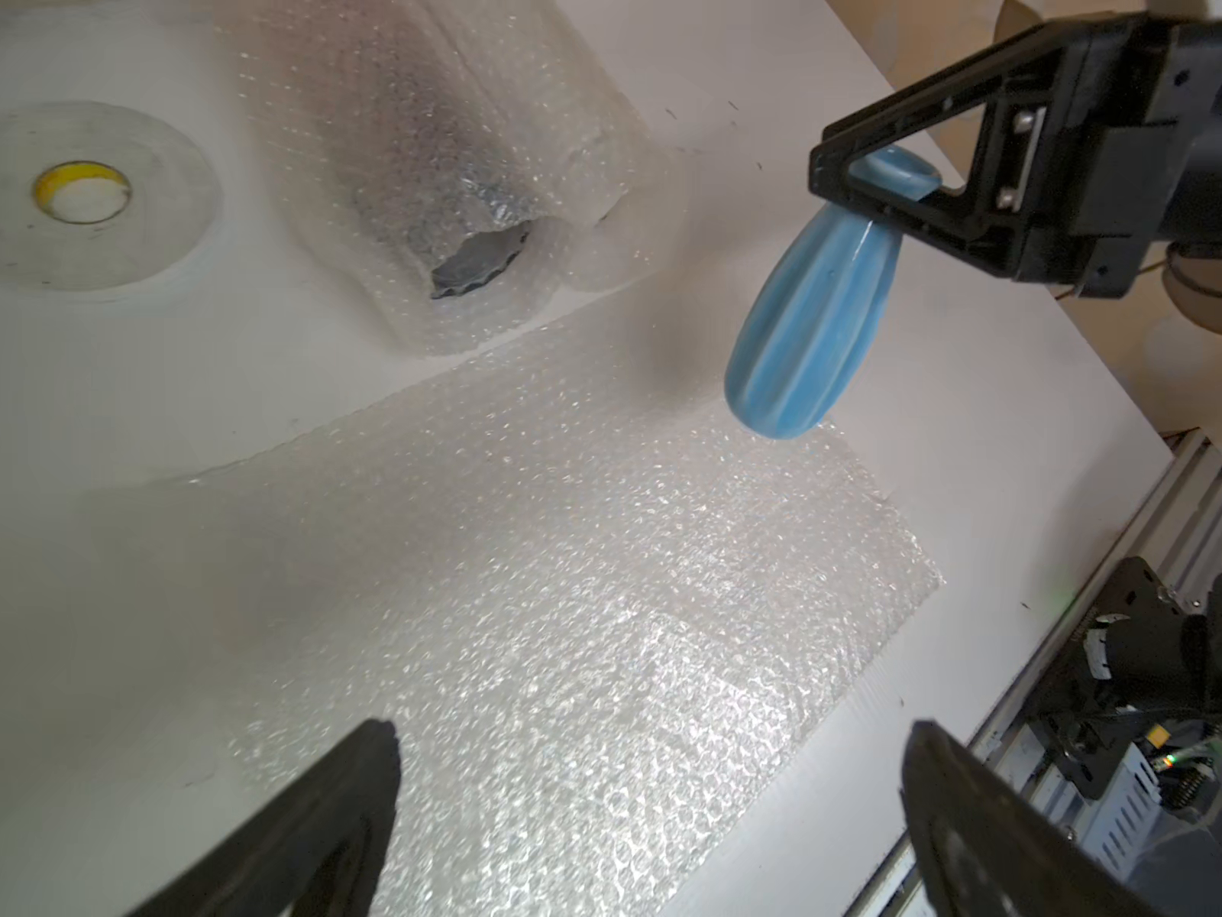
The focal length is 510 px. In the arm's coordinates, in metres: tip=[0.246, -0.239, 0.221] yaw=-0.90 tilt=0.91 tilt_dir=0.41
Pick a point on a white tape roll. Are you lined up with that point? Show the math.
White tape roll: pixel (75, 196)
Where the gripper would land, going straight down: (531, 706)
Offset right in the image: about -0.274 m
Offset up in the image: about 0.250 m
Image right, in the arm's axes = (cos(yaw), sin(yaw)) = (cos(-0.90), sin(-0.90)) = (0.622, -0.783)
Image up, in the arm's axes = (-sin(yaw), cos(yaw)) = (0.783, 0.622)
Move = offset right * image right + offset up * image up = -0.274 * (0.622, -0.783) + 0.250 * (0.783, 0.622) = (0.025, 0.370) m
Goal = tip + move = (0.246, -0.239) + (0.025, 0.370) = (0.271, 0.131) m
Length of the move = sqrt(0.025^2 + 0.370^2) = 0.371 m
Lined up (within 0.02 m)? 0.371 >= 0.02, so no
